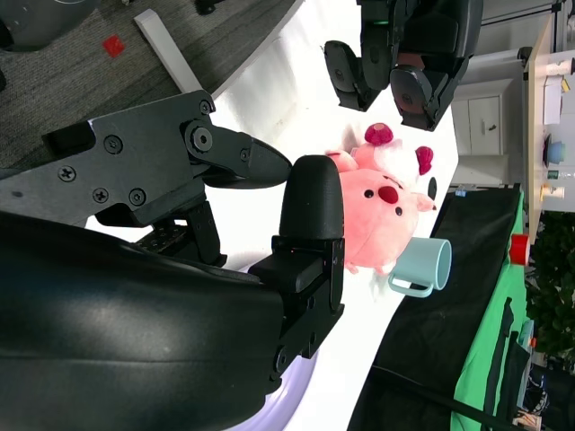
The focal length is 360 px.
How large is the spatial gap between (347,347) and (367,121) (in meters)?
0.35

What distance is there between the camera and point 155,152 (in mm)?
85

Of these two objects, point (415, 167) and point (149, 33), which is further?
point (149, 33)

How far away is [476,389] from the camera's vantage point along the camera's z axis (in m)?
0.96

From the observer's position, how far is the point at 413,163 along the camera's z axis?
0.45 metres

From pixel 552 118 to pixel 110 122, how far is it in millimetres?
2589

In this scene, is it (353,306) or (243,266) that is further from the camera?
(353,306)

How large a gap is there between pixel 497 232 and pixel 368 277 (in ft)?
2.43

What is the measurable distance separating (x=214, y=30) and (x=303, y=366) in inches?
43.92

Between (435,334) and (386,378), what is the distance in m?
0.18

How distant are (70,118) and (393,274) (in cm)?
84.2

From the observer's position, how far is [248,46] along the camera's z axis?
1.29 meters

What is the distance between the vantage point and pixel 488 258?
1.07 meters

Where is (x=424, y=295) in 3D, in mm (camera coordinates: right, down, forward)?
(214, 124, 561)

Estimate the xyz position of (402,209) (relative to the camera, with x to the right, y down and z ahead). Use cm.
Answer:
(12.6, -0.9, 39.8)

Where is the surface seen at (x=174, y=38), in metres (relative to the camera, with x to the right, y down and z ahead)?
(-0.346, -0.541, 1.055)

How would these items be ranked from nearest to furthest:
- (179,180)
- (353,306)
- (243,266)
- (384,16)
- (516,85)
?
(179,180), (384,16), (243,266), (353,306), (516,85)

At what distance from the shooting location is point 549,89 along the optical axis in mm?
2017

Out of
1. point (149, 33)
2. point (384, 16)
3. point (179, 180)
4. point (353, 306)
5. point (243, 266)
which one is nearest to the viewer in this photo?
point (179, 180)

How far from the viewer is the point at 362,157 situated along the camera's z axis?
0.44 m

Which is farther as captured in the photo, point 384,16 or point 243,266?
point 243,266

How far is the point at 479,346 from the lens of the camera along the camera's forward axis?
0.95m

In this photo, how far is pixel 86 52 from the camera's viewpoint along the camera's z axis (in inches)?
34.92
